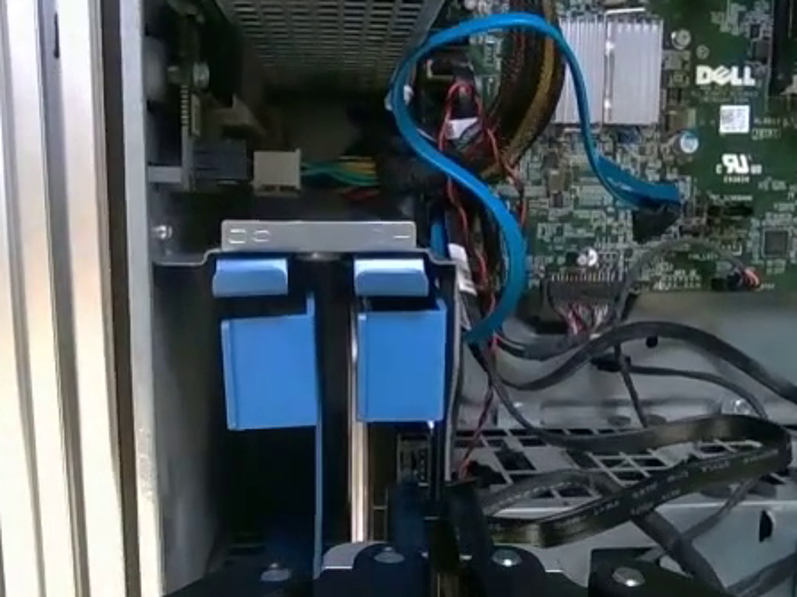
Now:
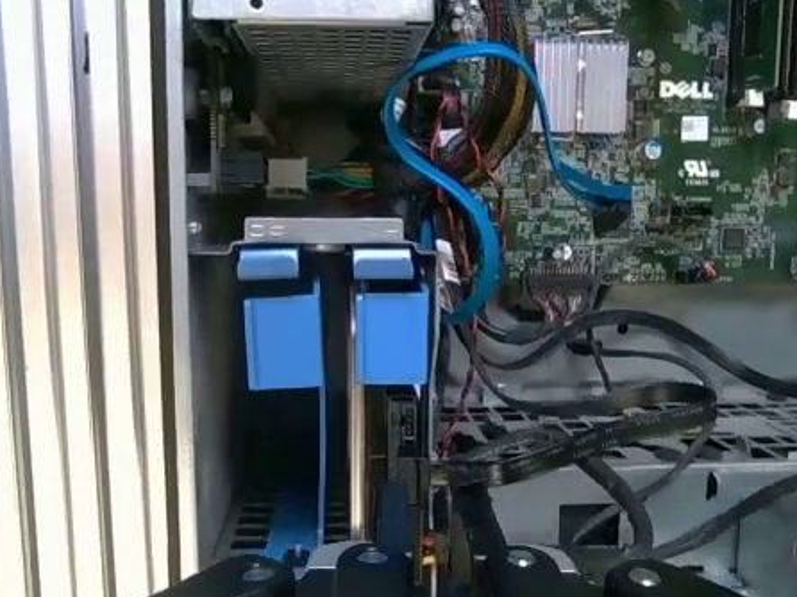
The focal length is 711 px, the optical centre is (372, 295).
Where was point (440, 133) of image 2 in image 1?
[451, 123]
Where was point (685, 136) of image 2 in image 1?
[723, 128]
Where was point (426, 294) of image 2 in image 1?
[443, 312]
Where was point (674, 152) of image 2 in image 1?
[712, 146]
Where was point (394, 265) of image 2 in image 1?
[404, 278]
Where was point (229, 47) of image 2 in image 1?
[205, 15]
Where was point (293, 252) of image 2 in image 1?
[282, 263]
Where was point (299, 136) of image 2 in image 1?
[292, 128]
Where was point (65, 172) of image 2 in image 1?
[33, 168]
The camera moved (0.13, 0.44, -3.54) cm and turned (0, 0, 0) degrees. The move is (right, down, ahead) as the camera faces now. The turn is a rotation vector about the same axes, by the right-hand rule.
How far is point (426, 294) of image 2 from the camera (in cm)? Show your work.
Match in image 1: (443, 312)
Lens distortion: small
Without the rotation = (443, 312) rotated by (0, 0, 0) degrees = (443, 312)
Shift in y = 312 - 294 = 18 px
Pixels from centre = 312 - 295 = 17 px
Depth = (focal length · move down - pixels from centre · move ahead) / shift = (711 · 0.44 - 17 · (-3.54)) / 18 = (312.84 - (-60.18)) / 18 = 373.02 / 18 = 20.7 cm
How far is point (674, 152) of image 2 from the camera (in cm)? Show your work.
Match in image 1: (712, 146)
Lens distortion: small
Without the rotation = (712, 146) rotated by (0, 0, 0) degrees = (712, 146)
Shift in x = 712 - 674 = 38 px
Pixels from centre = 712 - 372 = 340 px
Depth = (focal length · move right - pixels from centre · move ahead) / shift = (711 · 0.13 - 340 · (-3.54)) / 38 = (92.43 - (-1203.6)) / 38 = 1296.03 / 38 = 34.1 cm
